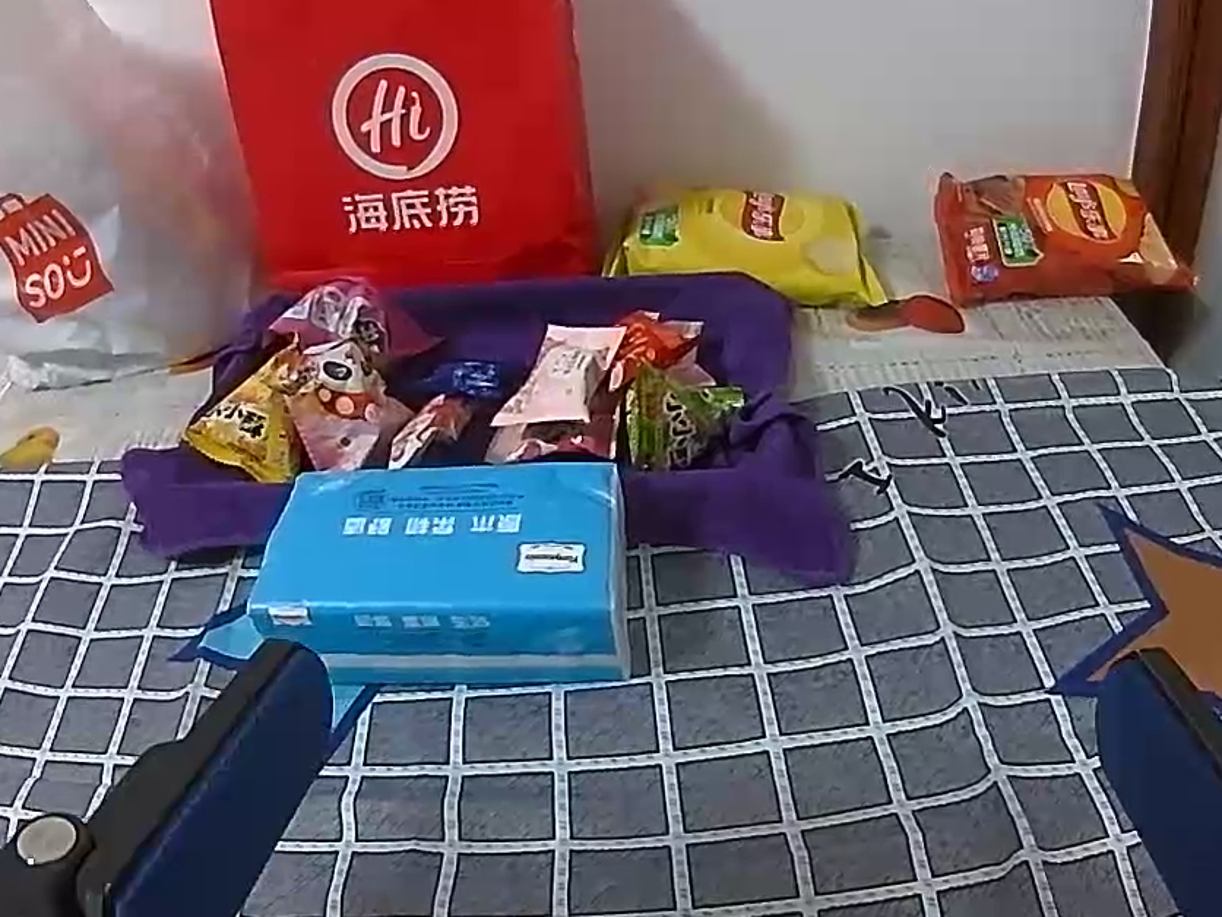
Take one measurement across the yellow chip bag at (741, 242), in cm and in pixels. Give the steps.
Physical size: about 16.5 cm
Endpoints: (625, 230), (864, 256)
Size in pixels = sqrt((864 - 625)^2 + (256 - 230)^2) = 240 px
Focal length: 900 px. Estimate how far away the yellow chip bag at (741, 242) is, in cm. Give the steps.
Depth = focal length * physical size / size in pixels = 900 * 16.5 / 240 = 61.9 cm
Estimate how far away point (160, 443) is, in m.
0.501
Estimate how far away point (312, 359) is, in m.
0.444
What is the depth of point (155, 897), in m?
0.062
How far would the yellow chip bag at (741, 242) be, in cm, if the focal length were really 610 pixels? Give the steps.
Depth = focal length * physical size / size in pixels = 610 * 16.5 / 240 = 41.9 cm
